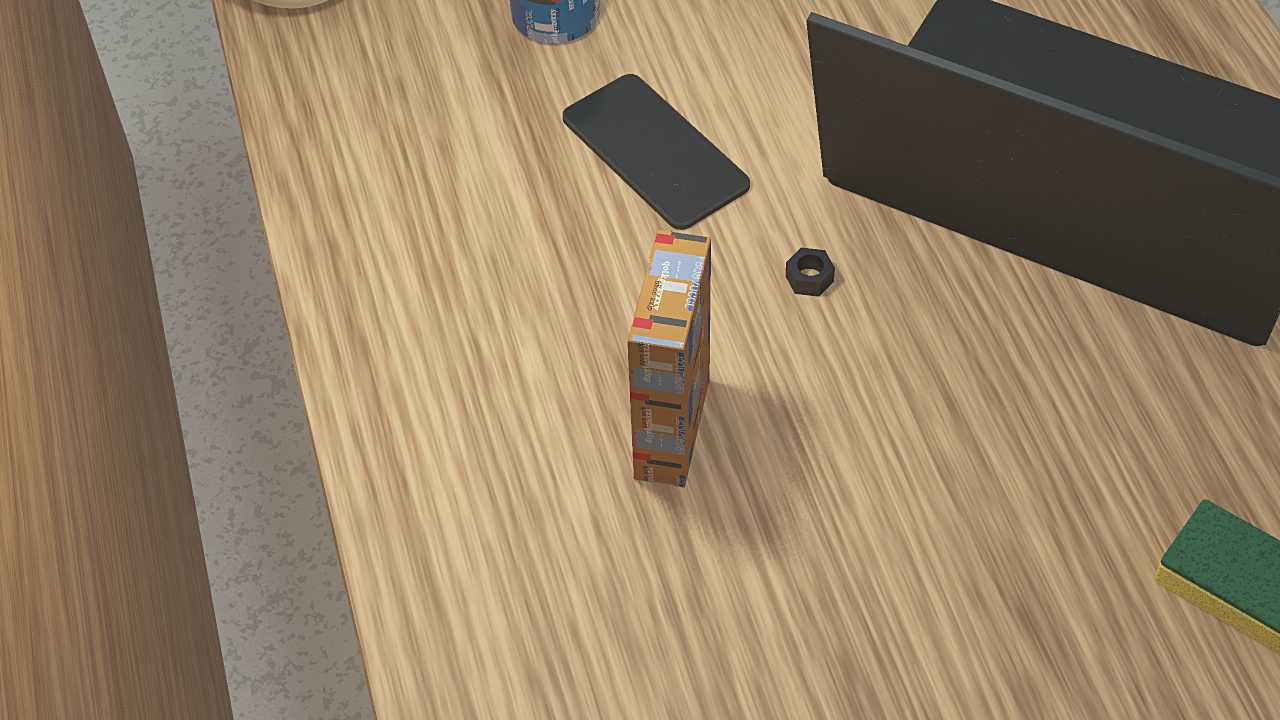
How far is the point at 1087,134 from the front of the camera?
1272mm

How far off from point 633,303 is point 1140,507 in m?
0.398

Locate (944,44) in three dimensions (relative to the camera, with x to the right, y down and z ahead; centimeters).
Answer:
(25.1, -26.0, 159.4)

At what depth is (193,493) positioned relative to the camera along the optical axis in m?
2.122

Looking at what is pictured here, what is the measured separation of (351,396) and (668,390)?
27.2cm

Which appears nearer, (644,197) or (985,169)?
(985,169)

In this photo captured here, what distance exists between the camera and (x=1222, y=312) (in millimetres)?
1397

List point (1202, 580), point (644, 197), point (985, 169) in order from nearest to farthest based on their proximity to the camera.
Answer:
point (1202, 580) < point (985, 169) < point (644, 197)

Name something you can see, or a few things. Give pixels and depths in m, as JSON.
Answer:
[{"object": "laptop", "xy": [1063, 155], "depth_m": 1.310}, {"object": "nut", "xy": [810, 262], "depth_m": 1.466}]

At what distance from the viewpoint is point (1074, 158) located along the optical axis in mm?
1307

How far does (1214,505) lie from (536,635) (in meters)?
0.466

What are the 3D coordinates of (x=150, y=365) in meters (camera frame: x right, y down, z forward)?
(-0.506, 0.006, 1.998)

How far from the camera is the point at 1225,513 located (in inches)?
51.24

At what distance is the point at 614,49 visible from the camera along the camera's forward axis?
63.64 inches

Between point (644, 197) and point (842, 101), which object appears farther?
point (644, 197)

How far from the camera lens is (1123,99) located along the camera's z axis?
5.095 ft

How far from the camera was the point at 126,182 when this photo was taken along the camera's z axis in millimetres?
2242

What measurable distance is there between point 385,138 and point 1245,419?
2.296 ft
